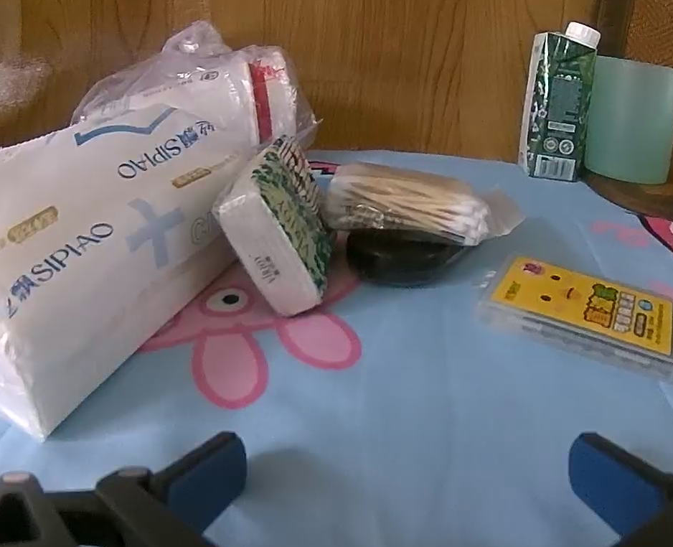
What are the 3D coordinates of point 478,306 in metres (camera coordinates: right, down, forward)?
(0.059, 0.013, 0.218)

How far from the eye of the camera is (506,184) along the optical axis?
1.216 ft

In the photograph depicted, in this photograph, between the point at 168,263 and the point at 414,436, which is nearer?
the point at 414,436

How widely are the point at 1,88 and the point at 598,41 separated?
0.588 meters

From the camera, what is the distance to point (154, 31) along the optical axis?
1.487ft

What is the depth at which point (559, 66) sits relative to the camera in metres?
0.371

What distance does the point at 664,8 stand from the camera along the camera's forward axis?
14.60 inches

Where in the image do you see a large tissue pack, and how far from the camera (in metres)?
[72, 260], 0.167 metres

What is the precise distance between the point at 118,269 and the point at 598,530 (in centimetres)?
17.7

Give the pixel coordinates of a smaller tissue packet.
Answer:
(276, 224)

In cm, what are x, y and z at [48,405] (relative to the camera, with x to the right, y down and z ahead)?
(-9.6, 4.1, 15.4)

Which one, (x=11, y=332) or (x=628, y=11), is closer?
(x=11, y=332)

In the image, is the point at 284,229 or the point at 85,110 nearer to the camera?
the point at 284,229

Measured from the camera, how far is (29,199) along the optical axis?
0.172 m

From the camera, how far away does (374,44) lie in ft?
1.456

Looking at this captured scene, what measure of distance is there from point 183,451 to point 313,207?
0.126m

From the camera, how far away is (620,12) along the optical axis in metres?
0.385

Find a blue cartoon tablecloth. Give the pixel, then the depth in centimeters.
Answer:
(402, 396), 17.8 centimeters

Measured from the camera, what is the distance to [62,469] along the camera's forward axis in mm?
148

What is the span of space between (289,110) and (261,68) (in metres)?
0.039
